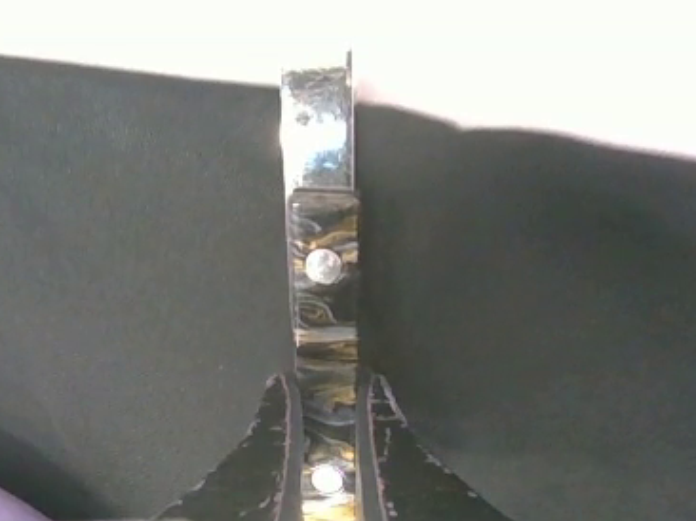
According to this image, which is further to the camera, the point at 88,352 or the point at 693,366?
the point at 88,352

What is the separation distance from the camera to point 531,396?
5.08 inches

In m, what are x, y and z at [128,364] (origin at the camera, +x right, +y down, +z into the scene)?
(-0.053, 0.025, 0.177)

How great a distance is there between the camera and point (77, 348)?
185 millimetres

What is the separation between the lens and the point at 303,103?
12.1cm

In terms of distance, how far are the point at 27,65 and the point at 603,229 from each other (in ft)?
0.38

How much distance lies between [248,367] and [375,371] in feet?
0.10

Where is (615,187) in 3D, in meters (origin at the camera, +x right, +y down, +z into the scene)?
(0.039, -0.011, 0.108)

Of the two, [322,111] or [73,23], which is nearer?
[322,111]

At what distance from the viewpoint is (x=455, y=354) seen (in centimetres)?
13.3

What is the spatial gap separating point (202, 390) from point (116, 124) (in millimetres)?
62

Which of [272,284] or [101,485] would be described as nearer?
[272,284]

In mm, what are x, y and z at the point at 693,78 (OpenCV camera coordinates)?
(45, -24, 99)

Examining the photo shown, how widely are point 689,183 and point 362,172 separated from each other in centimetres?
5.1

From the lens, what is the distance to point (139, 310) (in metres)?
0.17

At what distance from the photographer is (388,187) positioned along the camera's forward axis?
4.93 inches

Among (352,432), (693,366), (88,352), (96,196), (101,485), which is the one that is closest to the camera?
(693,366)

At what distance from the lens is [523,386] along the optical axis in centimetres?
12.9

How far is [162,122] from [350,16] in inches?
1.82

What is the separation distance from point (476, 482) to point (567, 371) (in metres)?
0.03

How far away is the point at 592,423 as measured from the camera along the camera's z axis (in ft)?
0.41

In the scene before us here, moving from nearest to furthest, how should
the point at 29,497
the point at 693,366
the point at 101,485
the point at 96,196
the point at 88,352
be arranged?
the point at 693,366 < the point at 96,196 < the point at 88,352 < the point at 101,485 < the point at 29,497

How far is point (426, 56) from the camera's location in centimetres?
11.4
